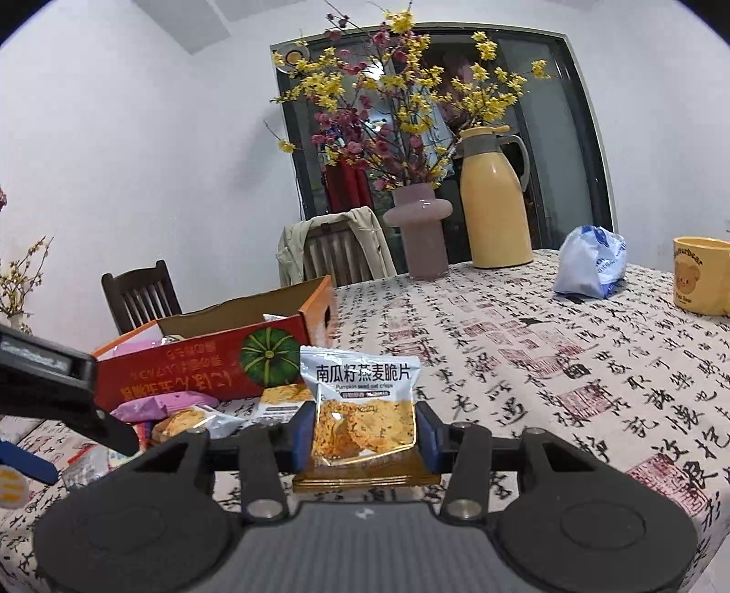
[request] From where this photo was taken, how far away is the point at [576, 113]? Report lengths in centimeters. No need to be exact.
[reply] 189 cm
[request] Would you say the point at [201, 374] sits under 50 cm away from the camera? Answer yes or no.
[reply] yes
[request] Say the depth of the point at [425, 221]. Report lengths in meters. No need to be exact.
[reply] 0.65 m
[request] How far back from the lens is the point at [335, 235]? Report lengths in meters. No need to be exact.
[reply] 1.53 m
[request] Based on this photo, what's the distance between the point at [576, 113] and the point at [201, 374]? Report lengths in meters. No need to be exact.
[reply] 2.99 m
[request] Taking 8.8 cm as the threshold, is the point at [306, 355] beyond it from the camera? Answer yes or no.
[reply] yes
